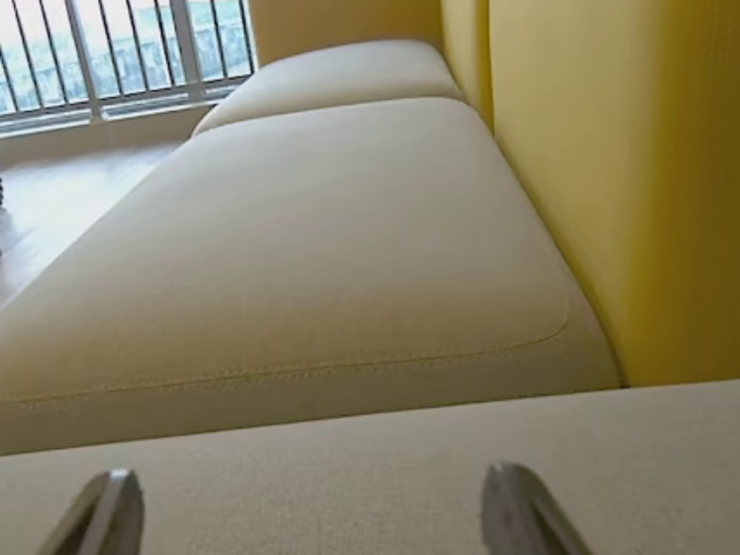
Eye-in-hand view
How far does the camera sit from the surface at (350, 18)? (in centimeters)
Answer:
285.5cm
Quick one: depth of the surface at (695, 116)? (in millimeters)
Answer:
573mm
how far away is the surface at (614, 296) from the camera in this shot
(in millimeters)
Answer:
682mm
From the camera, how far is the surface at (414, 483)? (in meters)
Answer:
0.373m
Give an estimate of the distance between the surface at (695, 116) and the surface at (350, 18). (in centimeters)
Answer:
240.3cm
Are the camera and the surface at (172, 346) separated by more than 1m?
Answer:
no
